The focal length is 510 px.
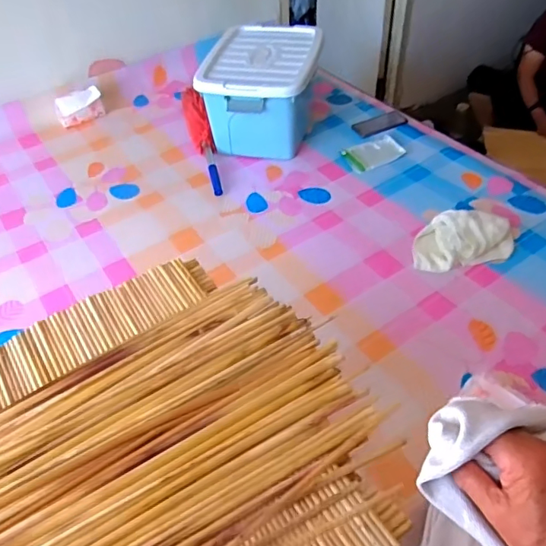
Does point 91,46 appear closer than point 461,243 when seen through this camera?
No

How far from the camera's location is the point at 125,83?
164.3cm

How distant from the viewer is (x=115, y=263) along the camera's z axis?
3.880 ft

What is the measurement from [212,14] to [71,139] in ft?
2.24

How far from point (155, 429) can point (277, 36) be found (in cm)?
120.4

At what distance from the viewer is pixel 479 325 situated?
1014 mm

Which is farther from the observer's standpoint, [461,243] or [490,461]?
[461,243]

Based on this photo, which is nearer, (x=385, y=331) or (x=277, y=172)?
(x=385, y=331)

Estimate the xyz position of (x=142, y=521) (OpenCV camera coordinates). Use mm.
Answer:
(-136, 258, 527)

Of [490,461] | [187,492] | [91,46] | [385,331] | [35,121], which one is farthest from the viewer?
[91,46]

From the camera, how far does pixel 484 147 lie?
2.34 metres

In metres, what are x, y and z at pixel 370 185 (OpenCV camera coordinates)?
(0.255, -0.229, 1.321)

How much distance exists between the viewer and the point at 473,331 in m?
1.01

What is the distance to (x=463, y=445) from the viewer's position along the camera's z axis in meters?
0.35

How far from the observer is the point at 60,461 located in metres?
0.56

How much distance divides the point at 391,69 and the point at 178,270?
6.165 ft

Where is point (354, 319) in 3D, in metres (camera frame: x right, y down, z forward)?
(0.169, 0.096, 1.046)

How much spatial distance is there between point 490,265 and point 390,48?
1.47 metres

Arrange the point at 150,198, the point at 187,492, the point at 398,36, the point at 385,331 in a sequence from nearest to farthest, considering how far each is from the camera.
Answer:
the point at 187,492 < the point at 385,331 < the point at 150,198 < the point at 398,36

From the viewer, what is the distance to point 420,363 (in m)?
0.99

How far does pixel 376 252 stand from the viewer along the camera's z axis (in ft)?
3.78

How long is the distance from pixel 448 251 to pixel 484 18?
1600 millimetres

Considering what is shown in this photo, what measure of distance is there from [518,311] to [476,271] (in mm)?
116
